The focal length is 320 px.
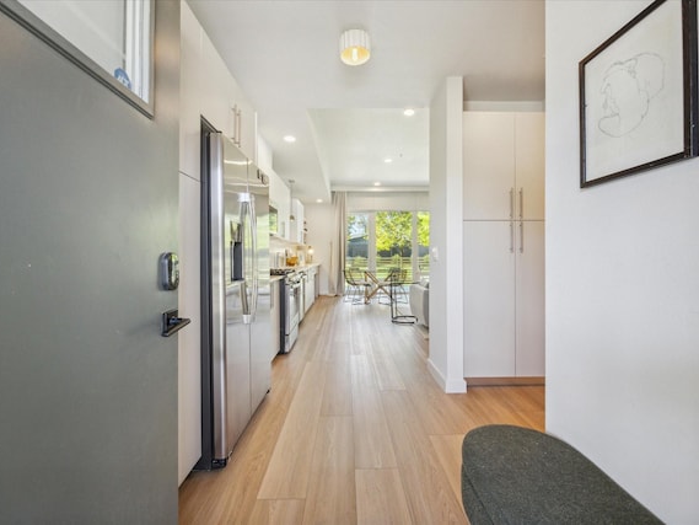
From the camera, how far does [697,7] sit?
63cm

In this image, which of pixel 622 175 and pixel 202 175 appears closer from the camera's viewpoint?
pixel 622 175

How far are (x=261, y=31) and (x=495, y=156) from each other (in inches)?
80.6

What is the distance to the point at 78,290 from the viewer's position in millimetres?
637

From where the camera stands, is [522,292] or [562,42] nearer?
[562,42]

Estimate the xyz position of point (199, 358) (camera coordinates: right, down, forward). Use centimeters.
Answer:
(-76, 48, 160)

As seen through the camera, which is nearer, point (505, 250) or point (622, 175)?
point (622, 175)

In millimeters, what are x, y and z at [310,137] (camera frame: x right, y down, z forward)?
(-502, -1590, 4028)

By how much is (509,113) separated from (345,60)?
1.57 meters

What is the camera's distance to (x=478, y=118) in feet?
9.03

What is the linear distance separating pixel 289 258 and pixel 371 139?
301 centimetres

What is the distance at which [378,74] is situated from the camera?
2.55 m

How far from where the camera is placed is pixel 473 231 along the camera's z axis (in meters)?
2.76

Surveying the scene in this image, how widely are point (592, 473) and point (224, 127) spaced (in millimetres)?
2202

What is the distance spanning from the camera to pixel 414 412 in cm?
224

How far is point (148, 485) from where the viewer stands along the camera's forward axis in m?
0.88

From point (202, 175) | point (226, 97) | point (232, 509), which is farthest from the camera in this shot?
point (226, 97)

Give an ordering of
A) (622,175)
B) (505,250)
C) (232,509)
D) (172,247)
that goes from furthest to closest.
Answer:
1. (505,250)
2. (232,509)
3. (172,247)
4. (622,175)

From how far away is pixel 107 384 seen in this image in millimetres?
721

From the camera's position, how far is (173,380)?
105cm

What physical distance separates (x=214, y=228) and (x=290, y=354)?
2.23m

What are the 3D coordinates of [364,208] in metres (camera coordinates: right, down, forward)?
(0.39, -1.44, 8.50)

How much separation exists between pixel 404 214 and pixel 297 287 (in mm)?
4983
